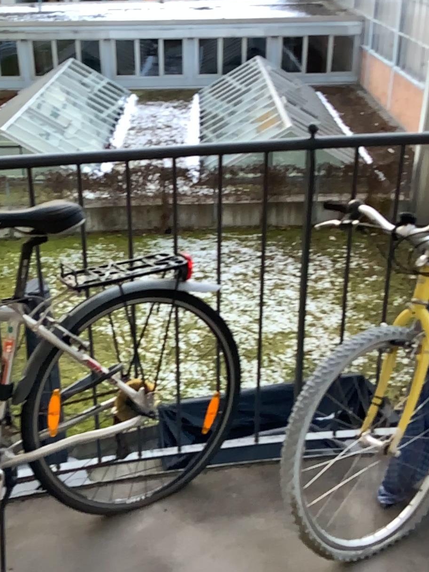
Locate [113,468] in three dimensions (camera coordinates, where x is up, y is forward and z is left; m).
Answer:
(-0.56, 2.25, 0.31)

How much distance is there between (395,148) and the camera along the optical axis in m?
2.08

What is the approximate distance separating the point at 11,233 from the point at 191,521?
3.14 feet

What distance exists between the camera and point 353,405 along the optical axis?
76.7 inches

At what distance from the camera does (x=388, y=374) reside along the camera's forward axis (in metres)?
2.04

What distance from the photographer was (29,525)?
6.85 feet

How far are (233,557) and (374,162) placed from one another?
1151mm

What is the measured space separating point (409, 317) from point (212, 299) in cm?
55

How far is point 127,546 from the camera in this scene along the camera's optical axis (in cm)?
202

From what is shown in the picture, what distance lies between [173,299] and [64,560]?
29.9 inches

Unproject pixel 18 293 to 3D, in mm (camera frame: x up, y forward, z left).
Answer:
(-18, 1847, 493)

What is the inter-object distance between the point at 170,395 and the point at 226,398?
0.18 m

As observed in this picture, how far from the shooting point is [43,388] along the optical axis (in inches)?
76.1

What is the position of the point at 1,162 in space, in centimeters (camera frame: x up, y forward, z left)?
(31, 182, 53)

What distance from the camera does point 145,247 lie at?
207 cm

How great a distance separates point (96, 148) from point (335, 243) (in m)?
0.79

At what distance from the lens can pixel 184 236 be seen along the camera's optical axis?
2.07 metres

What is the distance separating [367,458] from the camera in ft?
6.79
